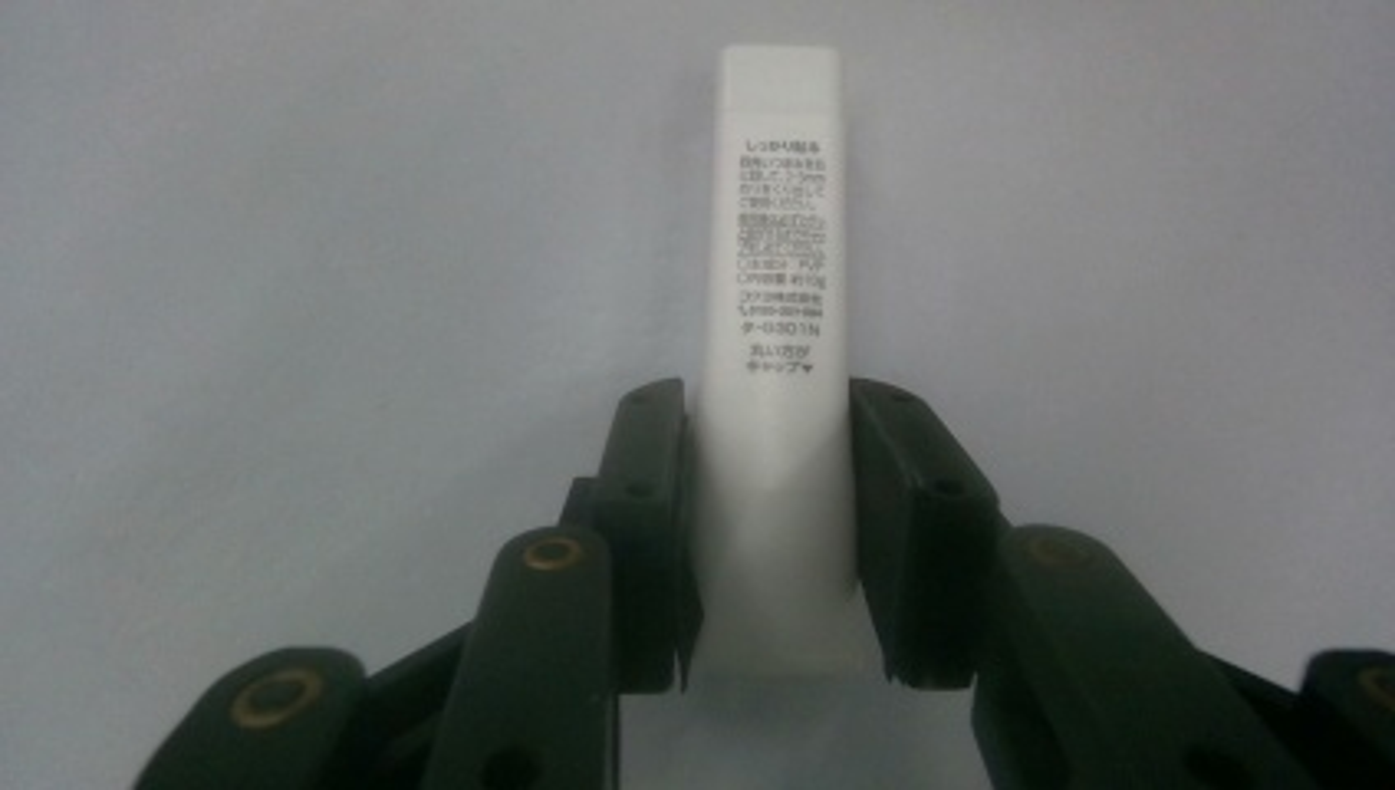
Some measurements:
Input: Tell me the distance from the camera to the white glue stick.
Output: 9.4 cm.
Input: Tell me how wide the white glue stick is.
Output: 1.9 cm.
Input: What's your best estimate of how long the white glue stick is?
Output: 9.3 cm.
